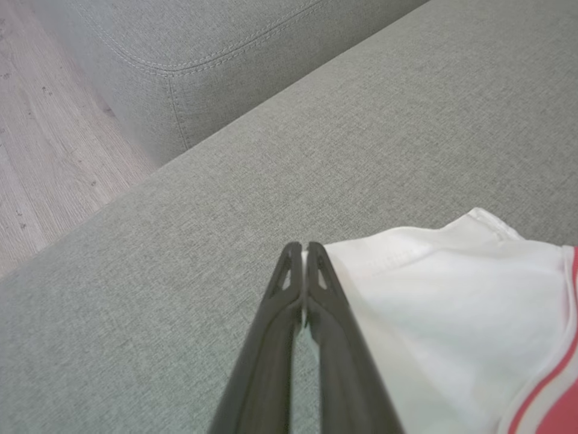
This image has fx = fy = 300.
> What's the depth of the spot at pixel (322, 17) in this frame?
325 mm
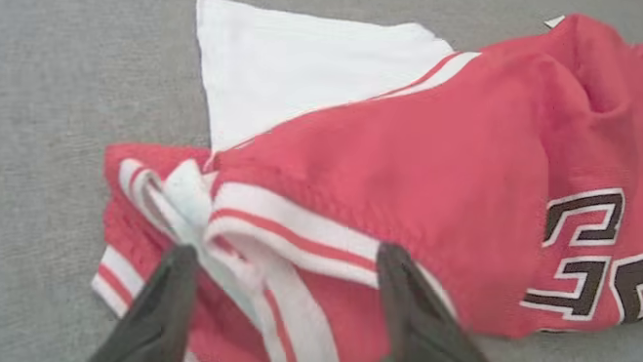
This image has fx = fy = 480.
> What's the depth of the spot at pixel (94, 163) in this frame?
179 mm
